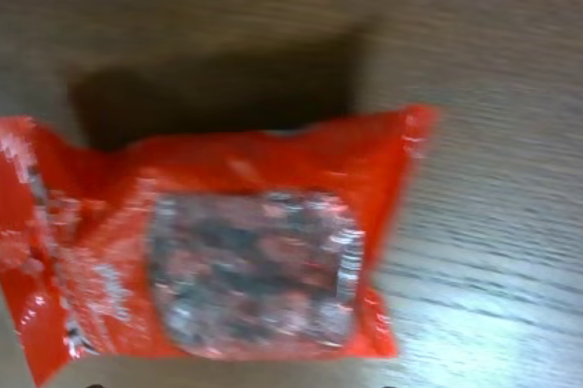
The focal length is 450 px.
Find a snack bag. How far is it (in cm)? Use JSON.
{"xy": [186, 245], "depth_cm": 13.7}
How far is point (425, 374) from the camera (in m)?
0.208
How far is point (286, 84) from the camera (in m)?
0.157
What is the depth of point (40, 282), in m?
0.158
